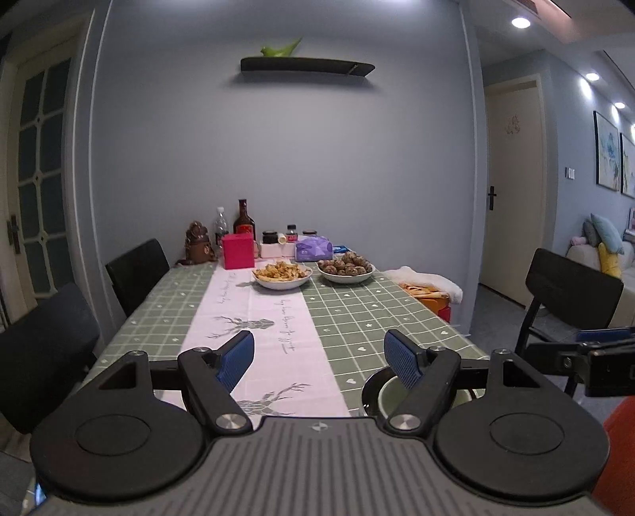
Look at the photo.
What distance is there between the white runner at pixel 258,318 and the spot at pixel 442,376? ~660 millimeters
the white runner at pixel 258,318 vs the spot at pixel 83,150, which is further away The spot at pixel 83,150, I'd say.
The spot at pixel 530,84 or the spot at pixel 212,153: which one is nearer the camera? It looks like the spot at pixel 212,153 is nearer.
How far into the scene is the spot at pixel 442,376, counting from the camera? 80 millimeters.
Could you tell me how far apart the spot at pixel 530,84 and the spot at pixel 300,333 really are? It's about 2841 millimeters.
